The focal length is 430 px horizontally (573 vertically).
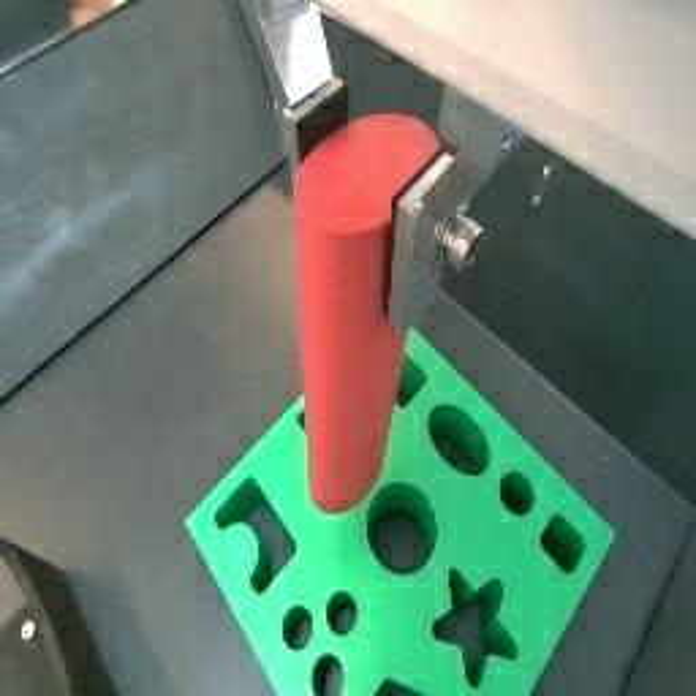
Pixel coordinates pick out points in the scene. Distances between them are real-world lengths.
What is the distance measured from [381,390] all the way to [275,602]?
19.6 cm

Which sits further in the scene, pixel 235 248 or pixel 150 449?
pixel 235 248

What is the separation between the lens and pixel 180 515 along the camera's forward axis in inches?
15.03

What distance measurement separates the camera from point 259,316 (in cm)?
47.3

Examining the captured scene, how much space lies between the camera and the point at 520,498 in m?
0.345

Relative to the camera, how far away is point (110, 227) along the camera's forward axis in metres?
0.548

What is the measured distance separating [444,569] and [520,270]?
22.4 centimetres

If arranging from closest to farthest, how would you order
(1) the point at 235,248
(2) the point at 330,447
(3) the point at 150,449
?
(2) the point at 330,447
(3) the point at 150,449
(1) the point at 235,248

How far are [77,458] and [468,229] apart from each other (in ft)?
1.408

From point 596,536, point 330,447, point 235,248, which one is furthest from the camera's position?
point 235,248

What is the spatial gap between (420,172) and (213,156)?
54.1cm

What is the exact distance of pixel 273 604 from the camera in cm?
30.1

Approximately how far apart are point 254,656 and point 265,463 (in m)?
0.112

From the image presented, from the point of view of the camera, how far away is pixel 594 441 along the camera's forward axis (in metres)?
0.392

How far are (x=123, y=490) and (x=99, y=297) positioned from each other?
0.639ft

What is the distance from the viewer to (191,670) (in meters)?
0.329

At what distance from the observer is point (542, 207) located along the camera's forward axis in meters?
0.370

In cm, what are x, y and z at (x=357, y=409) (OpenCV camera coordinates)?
(0.7, 1.8, 16.2)

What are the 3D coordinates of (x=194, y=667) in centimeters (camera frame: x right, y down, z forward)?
(-11.4, 18.8, 32.9)

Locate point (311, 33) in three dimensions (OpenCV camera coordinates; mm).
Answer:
(-8, -68, 121)

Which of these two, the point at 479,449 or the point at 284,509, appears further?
the point at 479,449

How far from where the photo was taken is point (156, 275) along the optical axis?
1.667ft

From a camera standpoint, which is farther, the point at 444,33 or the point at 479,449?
the point at 479,449
